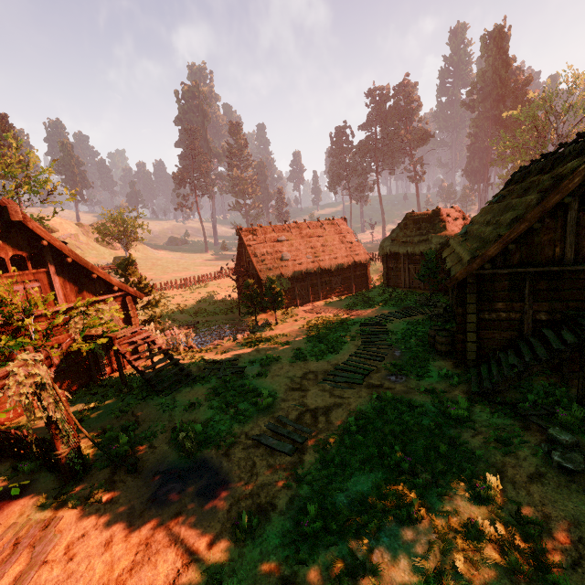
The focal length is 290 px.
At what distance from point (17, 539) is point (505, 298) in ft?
49.2

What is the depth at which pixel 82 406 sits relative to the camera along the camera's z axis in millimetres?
11422

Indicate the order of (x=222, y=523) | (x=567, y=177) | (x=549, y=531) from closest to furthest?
(x=549, y=531), (x=222, y=523), (x=567, y=177)

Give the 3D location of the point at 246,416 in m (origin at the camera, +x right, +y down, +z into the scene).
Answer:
(-1.45, 3.88, 9.16)

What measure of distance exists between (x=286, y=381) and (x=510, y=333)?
8503mm

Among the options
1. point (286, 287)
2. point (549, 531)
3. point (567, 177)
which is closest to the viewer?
point (549, 531)

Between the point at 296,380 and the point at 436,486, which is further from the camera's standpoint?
the point at 296,380

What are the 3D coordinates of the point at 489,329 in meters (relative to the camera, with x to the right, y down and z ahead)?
(7.34, 1.38, 10.90)

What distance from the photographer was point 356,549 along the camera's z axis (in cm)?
522

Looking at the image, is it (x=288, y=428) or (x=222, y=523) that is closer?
(x=222, y=523)

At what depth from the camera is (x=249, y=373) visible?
12.9 m

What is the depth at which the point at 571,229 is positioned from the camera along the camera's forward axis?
9.46 metres

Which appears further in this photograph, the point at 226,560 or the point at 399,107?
the point at 399,107

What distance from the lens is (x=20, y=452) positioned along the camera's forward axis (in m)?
8.59

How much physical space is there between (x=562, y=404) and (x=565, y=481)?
140 inches

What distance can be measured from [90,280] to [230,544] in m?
13.0

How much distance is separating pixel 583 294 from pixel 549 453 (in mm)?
6150

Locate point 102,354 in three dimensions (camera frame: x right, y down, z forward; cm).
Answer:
(-901, 293, 1389)

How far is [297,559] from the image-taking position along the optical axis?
17.0ft

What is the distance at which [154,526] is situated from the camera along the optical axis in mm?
6168

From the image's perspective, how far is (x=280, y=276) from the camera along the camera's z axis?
2680 cm

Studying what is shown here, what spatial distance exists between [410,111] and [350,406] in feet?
265

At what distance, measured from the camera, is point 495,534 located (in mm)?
5051
